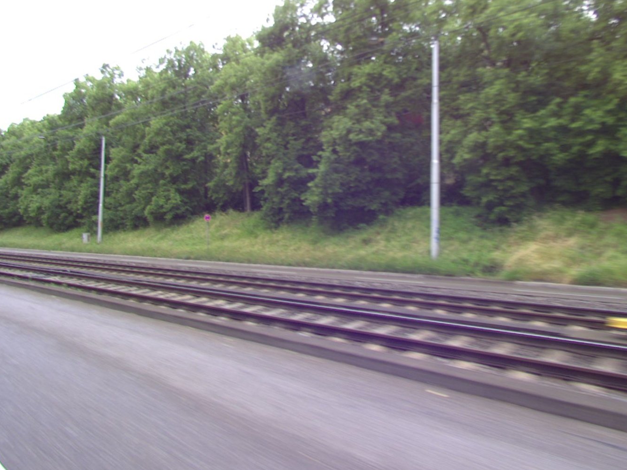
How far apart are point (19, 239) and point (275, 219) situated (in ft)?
129

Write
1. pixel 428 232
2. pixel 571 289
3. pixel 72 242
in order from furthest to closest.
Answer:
pixel 72 242, pixel 428 232, pixel 571 289

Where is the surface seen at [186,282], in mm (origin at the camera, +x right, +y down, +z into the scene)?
(-4084, 1510, 15361)

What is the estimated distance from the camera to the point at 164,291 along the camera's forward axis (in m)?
12.7

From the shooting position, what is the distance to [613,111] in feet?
63.9

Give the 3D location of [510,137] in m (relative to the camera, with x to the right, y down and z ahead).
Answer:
(9.03, -4.36, 20.91)

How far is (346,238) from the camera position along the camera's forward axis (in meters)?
27.2

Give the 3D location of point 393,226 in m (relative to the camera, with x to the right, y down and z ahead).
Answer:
(4.50, -0.45, 25.98)

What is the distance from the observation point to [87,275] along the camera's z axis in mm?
17916

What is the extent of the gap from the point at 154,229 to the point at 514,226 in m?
30.1

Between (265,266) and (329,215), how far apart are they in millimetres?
4711

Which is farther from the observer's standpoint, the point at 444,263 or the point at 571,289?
the point at 444,263

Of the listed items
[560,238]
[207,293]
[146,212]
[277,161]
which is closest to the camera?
[207,293]

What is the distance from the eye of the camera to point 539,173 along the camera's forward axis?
72.3 ft

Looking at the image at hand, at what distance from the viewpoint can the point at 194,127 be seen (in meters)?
41.0

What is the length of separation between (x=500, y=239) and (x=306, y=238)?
11854mm

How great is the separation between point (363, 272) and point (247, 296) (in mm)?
11608

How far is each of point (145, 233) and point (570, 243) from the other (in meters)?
33.4

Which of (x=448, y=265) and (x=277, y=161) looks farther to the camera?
(x=277, y=161)

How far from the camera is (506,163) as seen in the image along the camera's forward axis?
2242 centimetres

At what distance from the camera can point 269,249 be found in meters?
28.4

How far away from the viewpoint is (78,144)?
49.3 meters

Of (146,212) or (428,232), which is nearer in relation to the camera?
(428,232)
